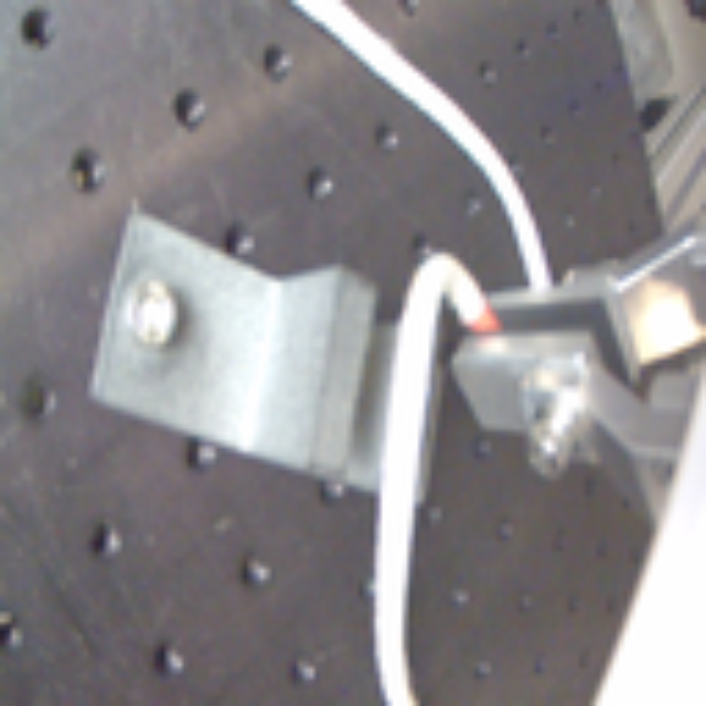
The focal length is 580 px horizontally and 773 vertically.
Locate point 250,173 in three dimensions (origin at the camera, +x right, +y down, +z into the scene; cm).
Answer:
(-2.3, -3.0, 12.1)

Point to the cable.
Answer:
[416, 388]

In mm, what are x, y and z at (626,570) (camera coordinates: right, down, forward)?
(116, 69, 227)

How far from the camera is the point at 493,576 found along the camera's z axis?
0.17 meters

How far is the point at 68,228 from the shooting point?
9.8 cm

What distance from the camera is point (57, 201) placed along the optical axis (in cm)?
9.7

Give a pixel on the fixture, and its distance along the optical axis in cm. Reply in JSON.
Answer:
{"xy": [234, 344], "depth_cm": 11.6}

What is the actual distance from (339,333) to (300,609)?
0.178 ft

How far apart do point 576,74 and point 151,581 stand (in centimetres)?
19.7

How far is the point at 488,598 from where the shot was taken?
0.17 metres

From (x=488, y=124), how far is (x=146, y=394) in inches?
4.67

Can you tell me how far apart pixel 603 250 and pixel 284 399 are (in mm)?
156

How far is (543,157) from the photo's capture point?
18.8 cm

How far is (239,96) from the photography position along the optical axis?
0.12 metres

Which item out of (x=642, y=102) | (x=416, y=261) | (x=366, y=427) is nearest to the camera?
(x=366, y=427)

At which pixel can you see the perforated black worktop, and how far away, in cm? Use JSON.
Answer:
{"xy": [168, 581], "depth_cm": 11.0}

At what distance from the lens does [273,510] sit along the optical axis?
124 millimetres

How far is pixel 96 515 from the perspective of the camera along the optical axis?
0.331 ft

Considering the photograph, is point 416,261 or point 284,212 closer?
point 284,212

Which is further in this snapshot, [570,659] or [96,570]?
[570,659]
